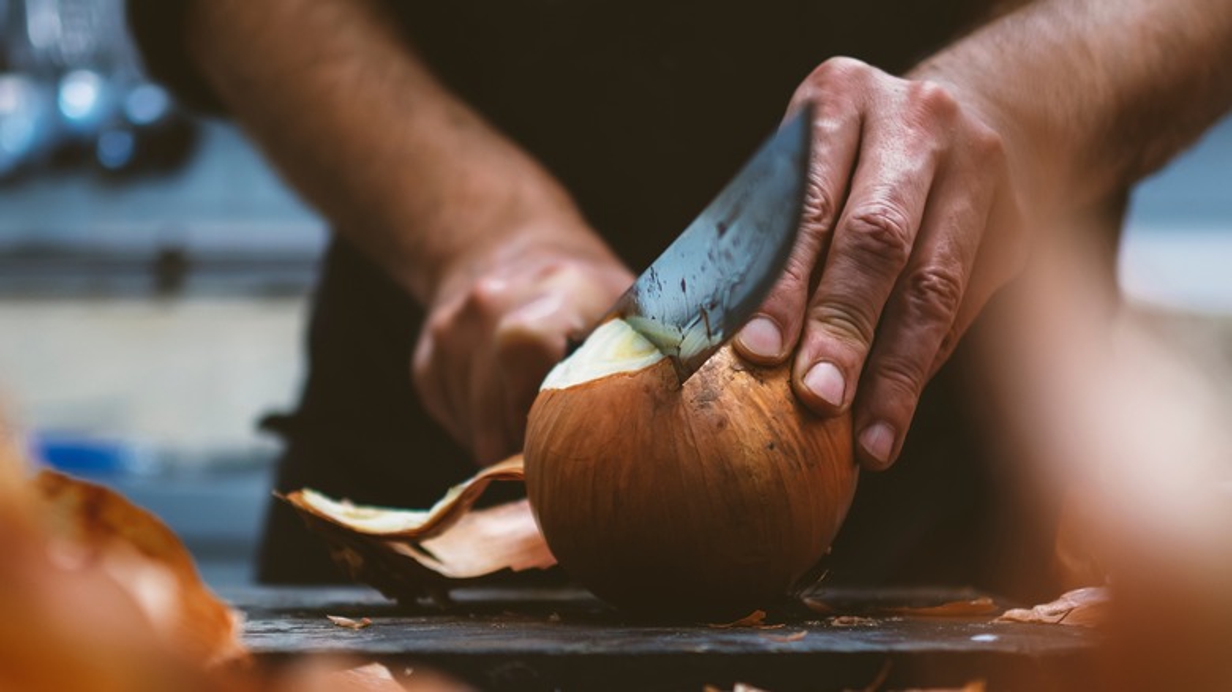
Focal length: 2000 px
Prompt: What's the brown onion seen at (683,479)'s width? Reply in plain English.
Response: roughly 10.1 centimetres

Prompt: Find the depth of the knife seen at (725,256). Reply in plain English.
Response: 57.0 centimetres or so.

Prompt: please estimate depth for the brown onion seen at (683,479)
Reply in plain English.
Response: Around 61.2 centimetres.

